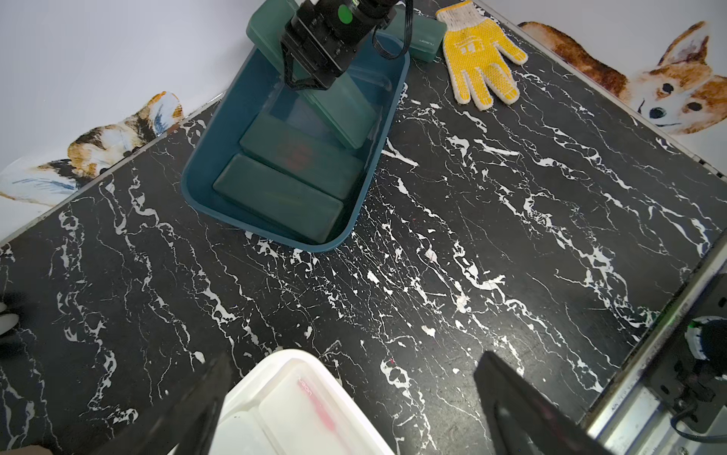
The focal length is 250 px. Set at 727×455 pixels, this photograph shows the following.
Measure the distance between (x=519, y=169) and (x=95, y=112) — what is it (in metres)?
0.687

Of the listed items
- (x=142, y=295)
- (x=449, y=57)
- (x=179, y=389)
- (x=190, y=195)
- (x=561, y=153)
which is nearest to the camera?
(x=179, y=389)

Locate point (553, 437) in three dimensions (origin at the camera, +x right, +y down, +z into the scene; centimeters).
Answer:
(5.0, 5.1, 6.5)

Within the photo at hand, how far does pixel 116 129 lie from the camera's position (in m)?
0.437

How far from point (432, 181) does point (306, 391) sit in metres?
0.329

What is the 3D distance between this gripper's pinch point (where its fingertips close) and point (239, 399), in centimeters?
25.9

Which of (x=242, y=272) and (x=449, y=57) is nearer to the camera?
(x=242, y=272)

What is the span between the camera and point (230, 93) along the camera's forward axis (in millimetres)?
385

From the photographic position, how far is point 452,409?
318mm

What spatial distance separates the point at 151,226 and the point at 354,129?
1.142 feet

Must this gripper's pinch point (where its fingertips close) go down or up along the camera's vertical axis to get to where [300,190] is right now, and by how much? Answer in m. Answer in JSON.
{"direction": "up", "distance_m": 0.092}

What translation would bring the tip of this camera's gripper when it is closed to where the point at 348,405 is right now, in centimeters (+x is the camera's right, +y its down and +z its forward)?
(-0.7, 12.5, 16.3)

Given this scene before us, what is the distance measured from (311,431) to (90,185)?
53.1cm

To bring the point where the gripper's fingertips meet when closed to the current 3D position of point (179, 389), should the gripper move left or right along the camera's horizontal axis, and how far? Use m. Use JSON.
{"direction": "left", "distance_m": 0.051}

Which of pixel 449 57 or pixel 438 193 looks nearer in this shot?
pixel 438 193

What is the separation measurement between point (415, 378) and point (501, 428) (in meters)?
0.274

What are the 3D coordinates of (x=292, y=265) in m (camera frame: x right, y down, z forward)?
(-0.094, 0.061, 0.378)

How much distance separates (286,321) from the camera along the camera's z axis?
354 mm

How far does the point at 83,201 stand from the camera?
41.9 cm

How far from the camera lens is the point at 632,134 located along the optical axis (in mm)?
424

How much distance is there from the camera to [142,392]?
1.095 feet

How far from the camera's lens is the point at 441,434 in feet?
1.017

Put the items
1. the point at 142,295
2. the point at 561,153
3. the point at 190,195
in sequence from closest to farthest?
the point at 190,195 → the point at 142,295 → the point at 561,153

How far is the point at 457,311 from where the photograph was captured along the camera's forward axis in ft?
1.151

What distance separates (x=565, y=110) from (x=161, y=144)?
2.324 ft

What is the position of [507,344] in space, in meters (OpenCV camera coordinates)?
(0.202, 0.152, 0.337)

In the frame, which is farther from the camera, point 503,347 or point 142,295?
point 142,295
